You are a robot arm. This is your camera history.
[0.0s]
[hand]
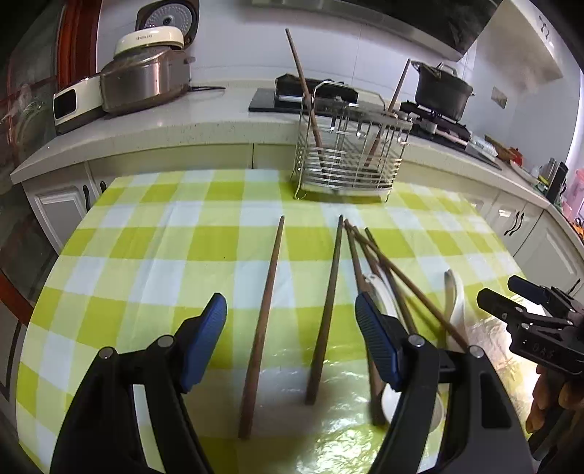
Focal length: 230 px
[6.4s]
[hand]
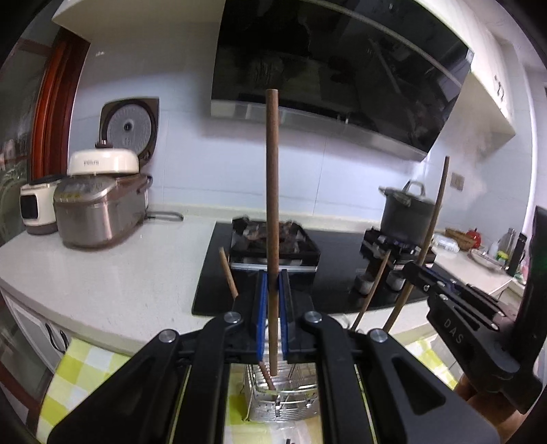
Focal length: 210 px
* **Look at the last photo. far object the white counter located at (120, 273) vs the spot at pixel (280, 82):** spot at pixel (280, 82)
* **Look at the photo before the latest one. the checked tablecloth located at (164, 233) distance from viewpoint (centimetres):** 25.3
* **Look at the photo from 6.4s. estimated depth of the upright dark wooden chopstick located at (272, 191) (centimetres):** 11.2
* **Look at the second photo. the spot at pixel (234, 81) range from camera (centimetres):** 51.7
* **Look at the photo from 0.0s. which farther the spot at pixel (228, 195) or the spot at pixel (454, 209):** spot at pixel (454, 209)
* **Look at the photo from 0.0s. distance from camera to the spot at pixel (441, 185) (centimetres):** 44.9
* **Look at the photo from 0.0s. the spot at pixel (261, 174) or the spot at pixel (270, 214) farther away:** spot at pixel (261, 174)
